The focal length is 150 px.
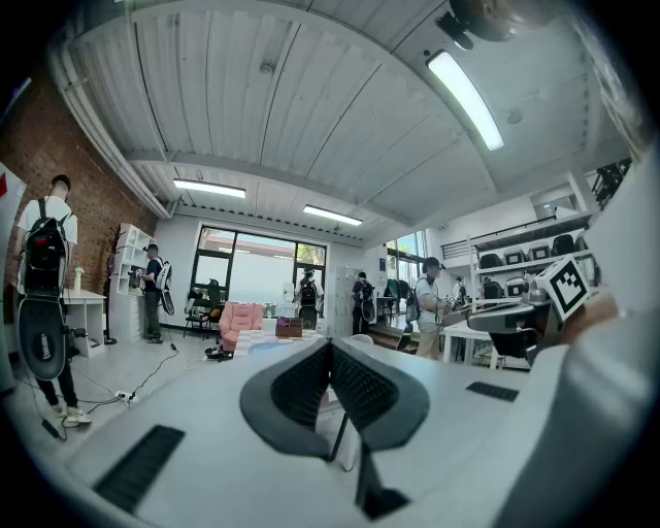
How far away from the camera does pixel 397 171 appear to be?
2057 mm

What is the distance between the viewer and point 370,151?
5.760ft

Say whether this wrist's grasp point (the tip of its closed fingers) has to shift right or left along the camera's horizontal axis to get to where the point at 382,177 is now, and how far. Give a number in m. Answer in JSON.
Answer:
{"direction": "right", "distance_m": 0.831}

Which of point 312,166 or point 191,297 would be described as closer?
point 312,166

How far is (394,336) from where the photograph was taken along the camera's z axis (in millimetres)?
3308

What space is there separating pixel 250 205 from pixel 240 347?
10.685ft

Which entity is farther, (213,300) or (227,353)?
(213,300)

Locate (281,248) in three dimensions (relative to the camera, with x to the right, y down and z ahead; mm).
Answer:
(-1391, -436, 4345)

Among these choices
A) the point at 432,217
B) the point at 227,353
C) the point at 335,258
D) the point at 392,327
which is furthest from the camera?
the point at 335,258

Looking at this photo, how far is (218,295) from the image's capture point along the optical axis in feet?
9.525

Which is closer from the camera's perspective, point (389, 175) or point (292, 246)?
point (389, 175)

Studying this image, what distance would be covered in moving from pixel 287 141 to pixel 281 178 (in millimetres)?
597

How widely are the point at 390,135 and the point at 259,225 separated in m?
3.447

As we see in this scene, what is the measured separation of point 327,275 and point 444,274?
553.9 cm

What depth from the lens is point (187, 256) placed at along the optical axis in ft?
9.734

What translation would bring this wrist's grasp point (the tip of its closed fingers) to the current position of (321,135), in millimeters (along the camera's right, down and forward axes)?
(-108, -1600, 1464)

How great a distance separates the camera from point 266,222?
3845mm

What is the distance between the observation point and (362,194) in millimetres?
2718

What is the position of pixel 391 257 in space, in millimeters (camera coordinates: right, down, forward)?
(2386, -227, 5766)

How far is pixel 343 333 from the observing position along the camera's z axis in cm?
397.1

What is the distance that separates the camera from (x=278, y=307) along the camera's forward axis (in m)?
4.058

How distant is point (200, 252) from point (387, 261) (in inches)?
233.93

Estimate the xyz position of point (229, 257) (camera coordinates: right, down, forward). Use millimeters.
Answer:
(-2580, -152, 3618)

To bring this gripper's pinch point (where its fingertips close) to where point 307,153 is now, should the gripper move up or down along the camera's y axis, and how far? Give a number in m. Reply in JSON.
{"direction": "up", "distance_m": 1.549}

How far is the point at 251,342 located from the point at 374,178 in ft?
8.663

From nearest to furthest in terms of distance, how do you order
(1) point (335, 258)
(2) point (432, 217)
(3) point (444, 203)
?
(3) point (444, 203) → (2) point (432, 217) → (1) point (335, 258)

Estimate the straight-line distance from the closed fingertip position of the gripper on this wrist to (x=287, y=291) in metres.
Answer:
3.807
